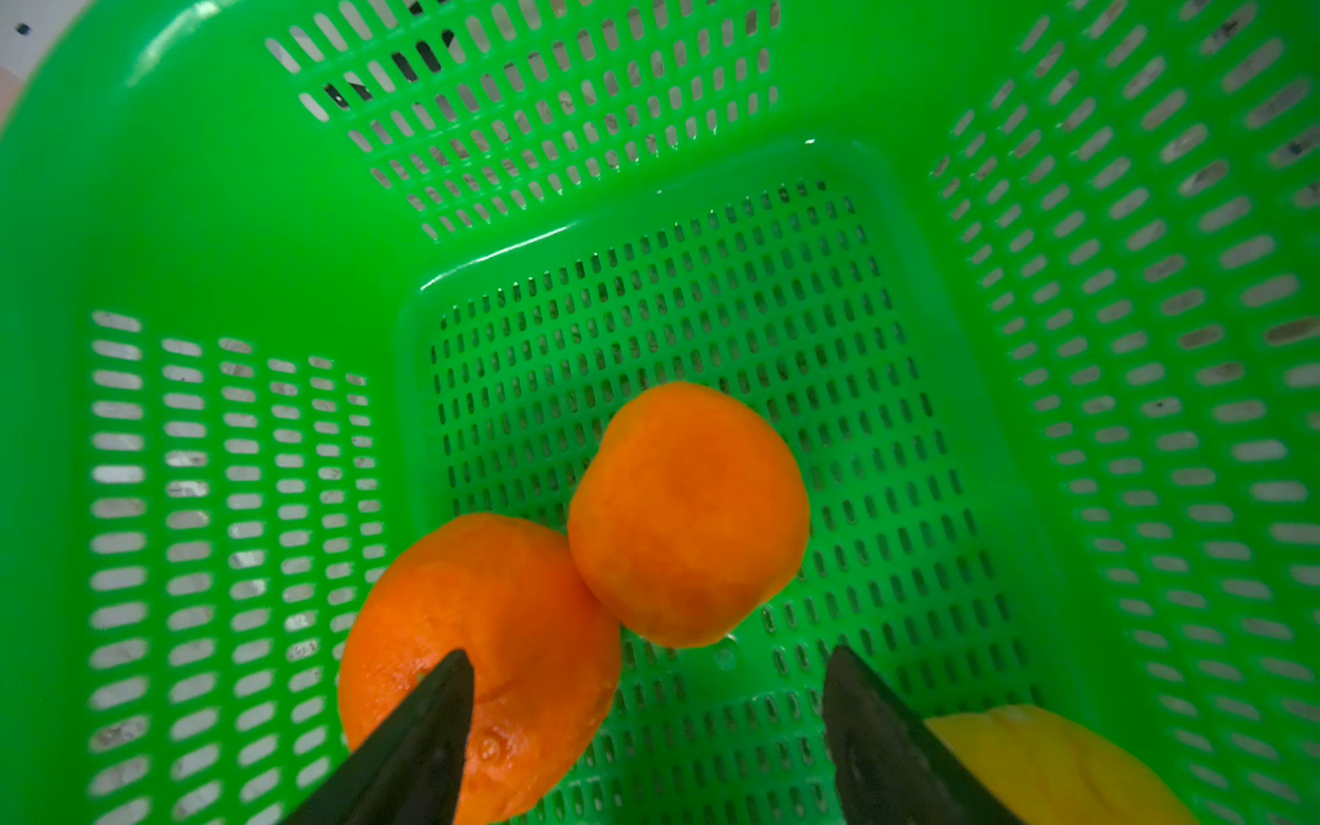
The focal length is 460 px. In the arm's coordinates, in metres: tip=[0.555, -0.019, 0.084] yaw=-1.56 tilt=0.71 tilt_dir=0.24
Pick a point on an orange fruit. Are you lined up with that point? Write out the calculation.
Orange fruit: pixel (483, 591)
Where the gripper would land, going straight down: (686, 618)
Offset right in the image ≈ -0.042 m
Offset up in the image ≈ 0.013 m
Image right, in the arm's axes = (cos(yaw), sin(yaw)) = (cos(-1.56), sin(-1.56)) = (0.011, -1.000)
Image up, in the arm's axes = (-sin(yaw), cos(yaw)) = (1.000, 0.011)
Move = offset right × image right + offset up × image up = -0.042 × (0.011, -1.000) + 0.013 × (1.000, 0.011) = (0.013, 0.042) m
Target = tip + move = (0.555, -0.019) + (0.013, 0.042) = (0.568, 0.023) m
Distance to move = √(0.013² + 0.042²) = 0.044 m
Lined up (within 0.02 m)? 0.044 ≥ 0.02, so no
